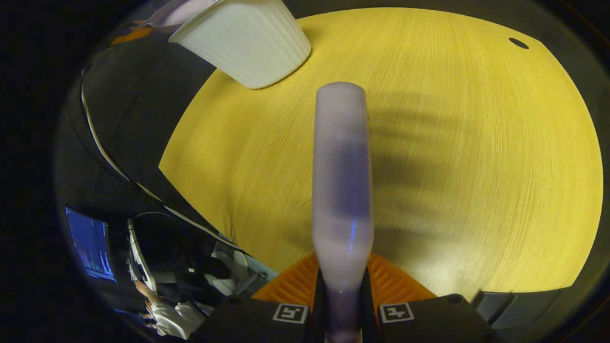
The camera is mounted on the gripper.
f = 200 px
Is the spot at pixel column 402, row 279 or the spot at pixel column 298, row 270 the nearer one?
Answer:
spot at pixel column 402, row 279
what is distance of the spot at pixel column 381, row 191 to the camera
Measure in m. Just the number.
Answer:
0.184
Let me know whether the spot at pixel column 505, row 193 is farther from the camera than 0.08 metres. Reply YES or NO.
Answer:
YES
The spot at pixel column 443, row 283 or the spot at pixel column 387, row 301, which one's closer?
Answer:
spot at pixel column 387, row 301
